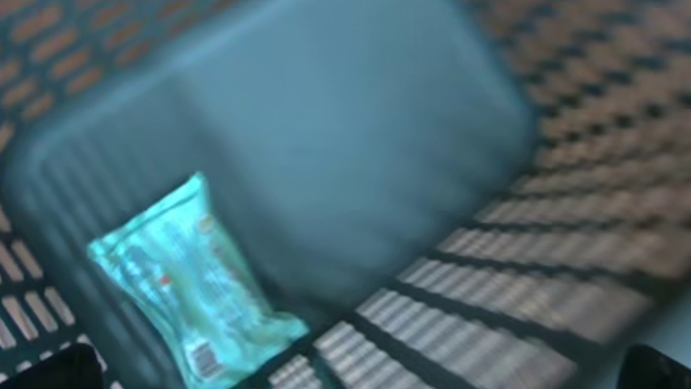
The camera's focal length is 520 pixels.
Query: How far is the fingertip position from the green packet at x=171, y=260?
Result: 0.272 meters
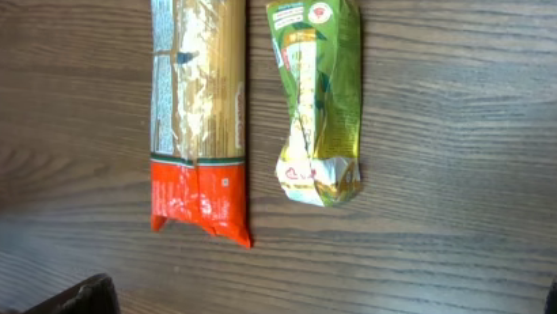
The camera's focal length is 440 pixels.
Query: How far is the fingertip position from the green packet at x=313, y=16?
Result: 0.212 meters
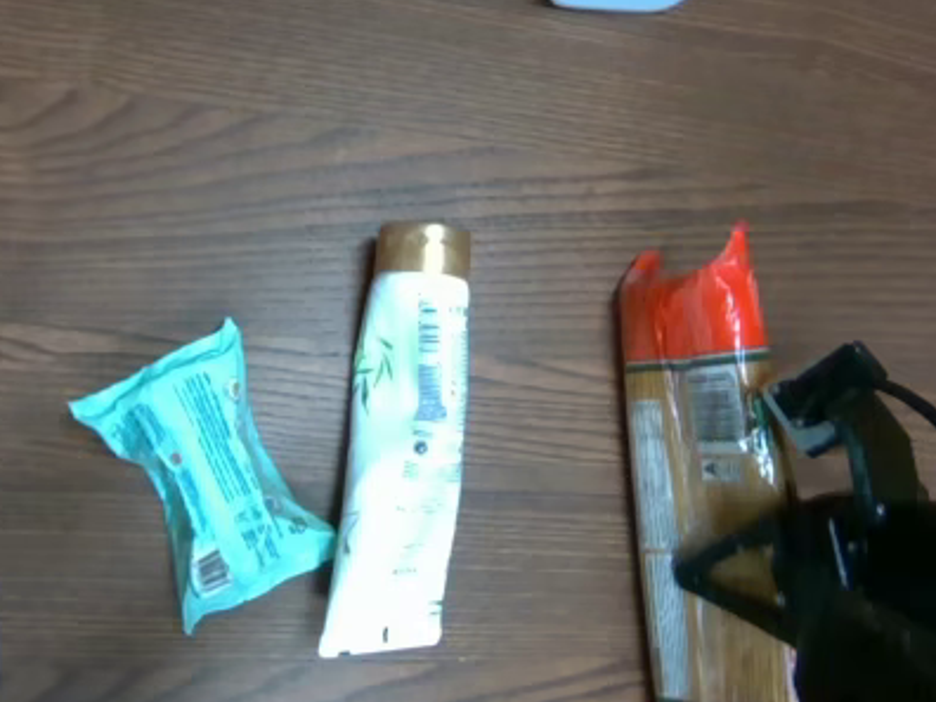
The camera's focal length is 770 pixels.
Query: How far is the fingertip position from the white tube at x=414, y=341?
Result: 0.275 meters
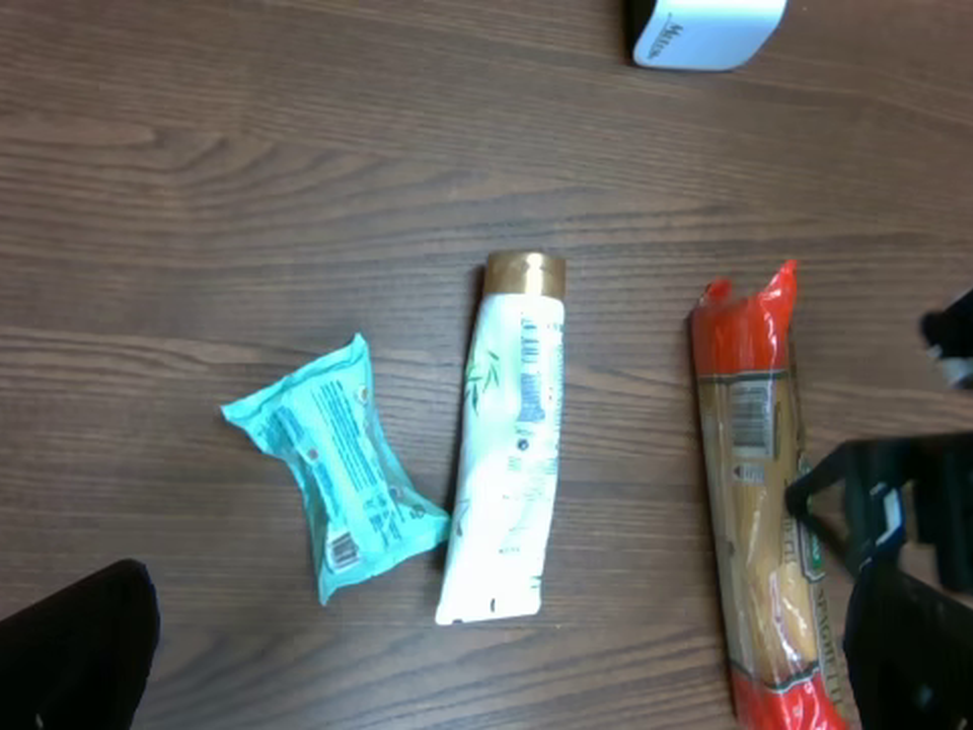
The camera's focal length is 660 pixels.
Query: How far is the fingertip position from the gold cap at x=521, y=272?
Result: 0.293 meters
